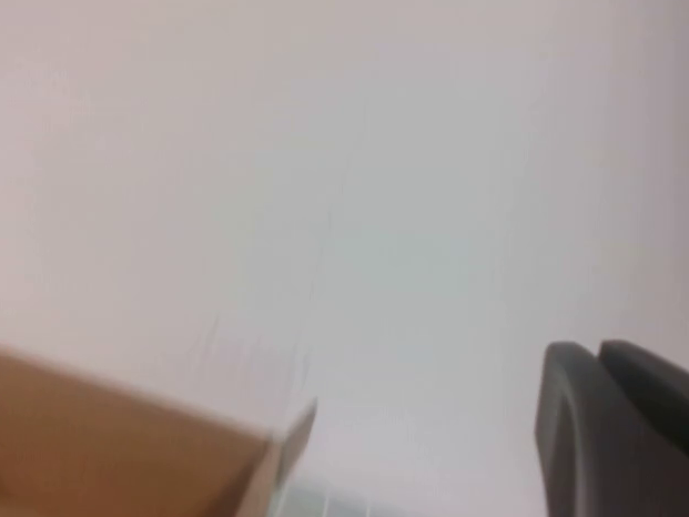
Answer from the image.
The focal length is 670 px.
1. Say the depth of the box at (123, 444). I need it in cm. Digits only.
52.5
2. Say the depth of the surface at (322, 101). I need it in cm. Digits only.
70.0
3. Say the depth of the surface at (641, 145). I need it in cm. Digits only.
64.5
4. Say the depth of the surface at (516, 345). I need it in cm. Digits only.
73.1
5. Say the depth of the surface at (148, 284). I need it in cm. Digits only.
75.1
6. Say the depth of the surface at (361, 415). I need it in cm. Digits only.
75.7
